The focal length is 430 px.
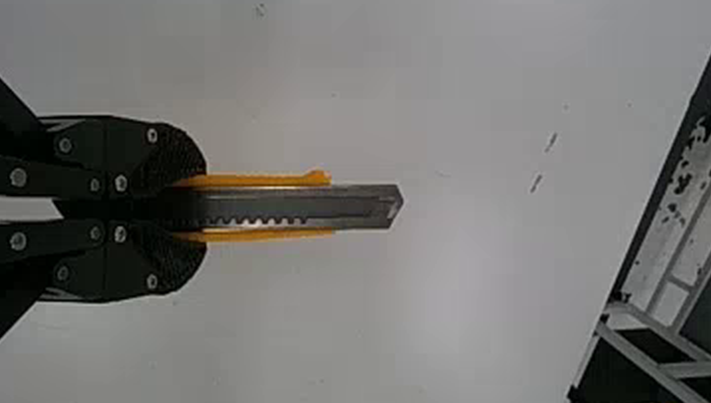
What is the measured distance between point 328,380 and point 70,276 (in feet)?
0.994

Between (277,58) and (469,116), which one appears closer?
(277,58)

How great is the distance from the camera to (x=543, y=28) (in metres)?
0.323

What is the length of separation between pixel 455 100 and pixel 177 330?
0.272m

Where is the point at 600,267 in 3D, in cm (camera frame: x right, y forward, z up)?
(24.6, 44.0, -6.6)

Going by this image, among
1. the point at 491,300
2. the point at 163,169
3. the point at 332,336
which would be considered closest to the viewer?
the point at 163,169

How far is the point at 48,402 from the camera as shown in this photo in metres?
0.309

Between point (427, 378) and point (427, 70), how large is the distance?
0.961 feet

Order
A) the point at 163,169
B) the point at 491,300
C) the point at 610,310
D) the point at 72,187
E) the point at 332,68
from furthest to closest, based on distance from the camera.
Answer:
1. the point at 610,310
2. the point at 491,300
3. the point at 332,68
4. the point at 163,169
5. the point at 72,187

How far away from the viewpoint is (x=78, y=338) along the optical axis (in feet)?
0.979

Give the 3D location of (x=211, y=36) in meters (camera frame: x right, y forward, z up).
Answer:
(-0.086, 0.256, 0.099)

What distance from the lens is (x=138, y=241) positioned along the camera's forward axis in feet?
0.487

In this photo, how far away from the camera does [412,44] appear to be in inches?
11.67

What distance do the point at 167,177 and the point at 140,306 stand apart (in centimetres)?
19.0

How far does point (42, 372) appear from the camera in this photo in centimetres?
29.9

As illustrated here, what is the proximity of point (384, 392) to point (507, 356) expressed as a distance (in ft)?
0.448

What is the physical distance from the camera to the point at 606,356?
181.2 cm

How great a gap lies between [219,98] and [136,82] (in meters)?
0.049

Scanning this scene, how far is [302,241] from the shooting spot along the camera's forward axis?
0.326 m

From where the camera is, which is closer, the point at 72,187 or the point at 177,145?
the point at 72,187

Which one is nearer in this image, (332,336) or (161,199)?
(161,199)

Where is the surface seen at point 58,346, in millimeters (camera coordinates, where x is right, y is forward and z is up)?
(-212, 296, -104)

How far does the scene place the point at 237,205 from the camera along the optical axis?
0.185 meters
